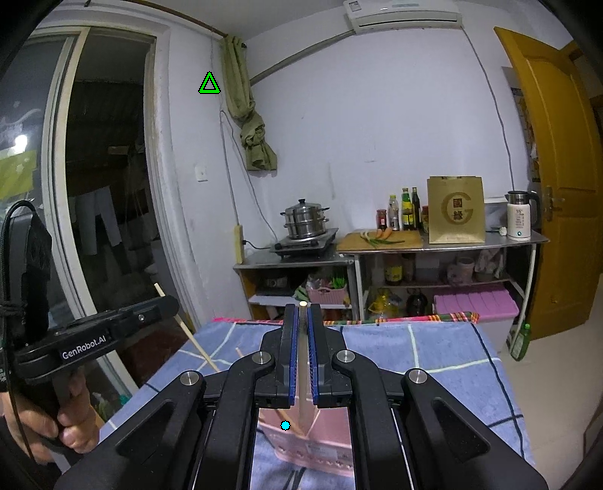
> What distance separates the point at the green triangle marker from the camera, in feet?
3.8 feet.
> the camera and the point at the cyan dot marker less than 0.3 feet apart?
No.
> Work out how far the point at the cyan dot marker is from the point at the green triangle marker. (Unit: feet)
5.7 feet.
